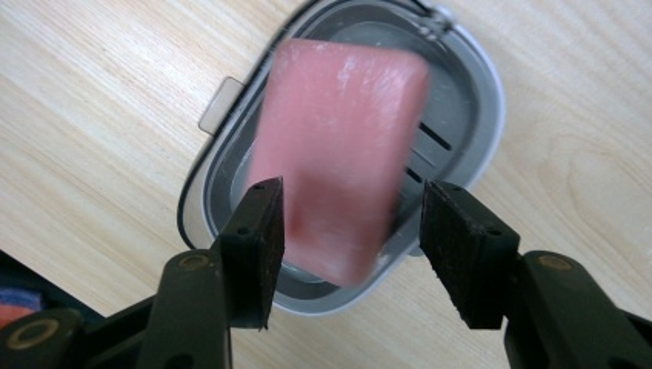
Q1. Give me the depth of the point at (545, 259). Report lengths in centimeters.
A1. 6.8 centimeters.

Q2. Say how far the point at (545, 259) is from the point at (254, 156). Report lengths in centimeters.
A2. 10.9 centimeters.

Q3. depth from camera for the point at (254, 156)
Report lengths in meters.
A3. 0.142 meters.

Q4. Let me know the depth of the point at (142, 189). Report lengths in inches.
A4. 7.4 inches.

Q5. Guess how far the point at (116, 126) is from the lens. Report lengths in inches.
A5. 7.1 inches.

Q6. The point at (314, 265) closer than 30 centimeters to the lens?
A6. Yep.

